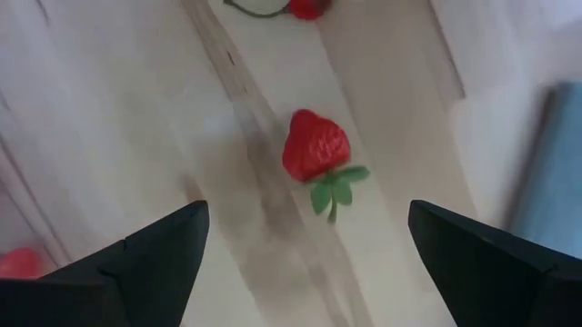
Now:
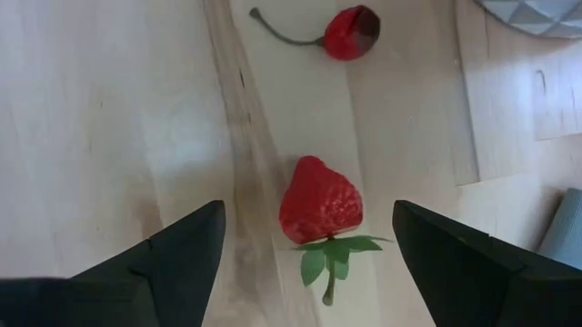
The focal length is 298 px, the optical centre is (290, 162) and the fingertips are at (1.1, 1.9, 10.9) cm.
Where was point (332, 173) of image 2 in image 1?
[317, 118]
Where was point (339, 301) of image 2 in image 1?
[354, 222]
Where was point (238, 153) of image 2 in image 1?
[244, 121]
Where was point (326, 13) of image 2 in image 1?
out of view
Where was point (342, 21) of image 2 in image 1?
out of view
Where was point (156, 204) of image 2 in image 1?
[191, 177]
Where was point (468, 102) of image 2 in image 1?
[441, 27]
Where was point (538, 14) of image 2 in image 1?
out of view
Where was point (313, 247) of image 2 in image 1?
[313, 179]
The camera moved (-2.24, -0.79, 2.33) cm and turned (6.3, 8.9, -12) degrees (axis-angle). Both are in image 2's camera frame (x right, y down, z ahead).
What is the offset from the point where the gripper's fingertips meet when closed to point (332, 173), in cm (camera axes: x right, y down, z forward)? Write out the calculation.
In image 1: (317, 118)
Lens distortion: small
Corrected for the turn = (317, 118) rotated by (-6.3, -8.9, 12) degrees = (276, 153)
Parallax in x = 276 - 332 = -56 px
Pixels from centre = 276 - 290 = -14 px
Depth = (focal length * move right - pixels from centre * move ahead) / parallax = (298 * (-2.24) - (-14) * 2.33) / (-56) = (-667.52 - (-32.62)) / (-56) = -634.9 / (-56) = 11.3 cm
Right of the camera = (x - centre x) * depth / focal length = (332 - 290) * 11.3 / 298 = 1.6 cm
Down from the camera = (y - centre y) * depth / focal length = (173 - 162) * 11.3 / 298 = 0.4 cm
From the fingertips = (right, down, depth) - fingertips = (1.6, 0.4, 11.3) - (1.1, 1.9, 10.9) = (0.5, -1.5, 0.4) cm
If I closed now, would that point be between the fingertips? maybe
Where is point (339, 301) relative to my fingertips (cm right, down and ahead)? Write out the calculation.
In image 1: (354, 222)
Lens distortion: small
Corrected for the turn = (354, 222) rotated by (-6.3, -8.9, 12) degrees = (291, 263)
Parallax in x = 291 - 339 = -48 px
Pixels from centre = 291 - 290 = 1 px
Depth = (focal length * move right - pixels from centre * move ahead) / parallax = (298 * (-2.24) - 1 * 2.33) / (-48) = (-667.52 - 2.33) / (-48) = -669.85 / (-48) = 14.0 cm
Right of the camera = (x - centre x) * depth / focal length = (339 - 290) * 14.0 / 298 = 2.3 cm
Down from the camera = (y - centre y) * depth / focal length = (301 - 162) * 14.0 / 298 = 6.5 cm
From the fingertips = (right, down, depth) - fingertips = (2.3, 6.5, 14.0) - (1.1, 1.9, 10.9) = (1.2, 4.6, 3.1) cm
If I closed now, would that point be between the fingertips? no
